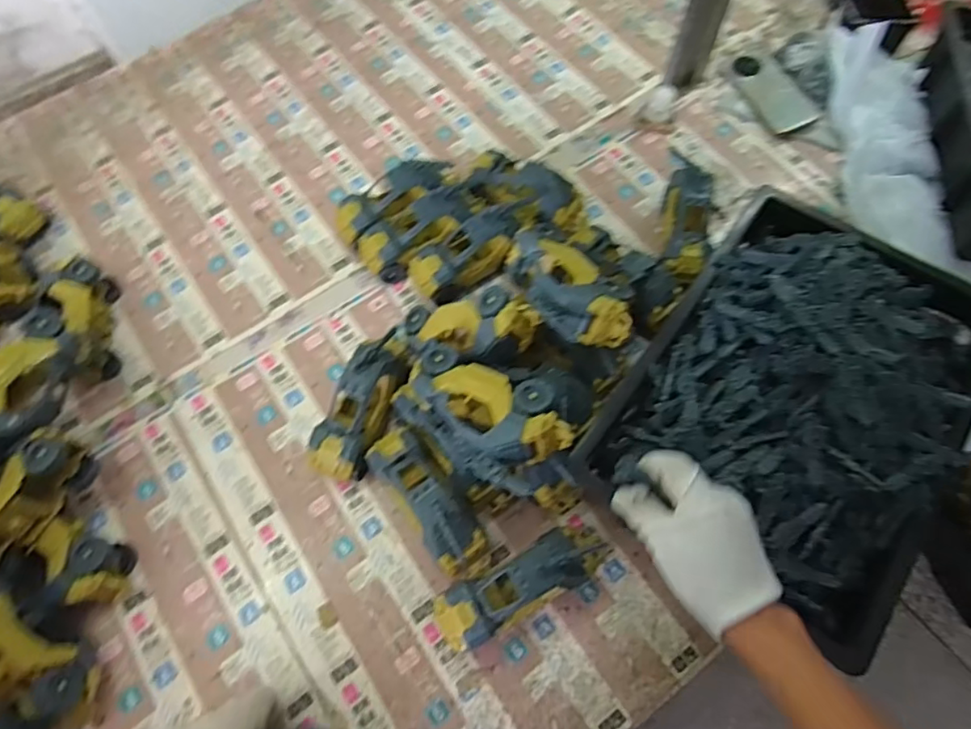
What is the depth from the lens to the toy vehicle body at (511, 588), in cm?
57.9
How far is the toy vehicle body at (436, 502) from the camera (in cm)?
61.5
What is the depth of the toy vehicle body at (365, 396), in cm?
67.0
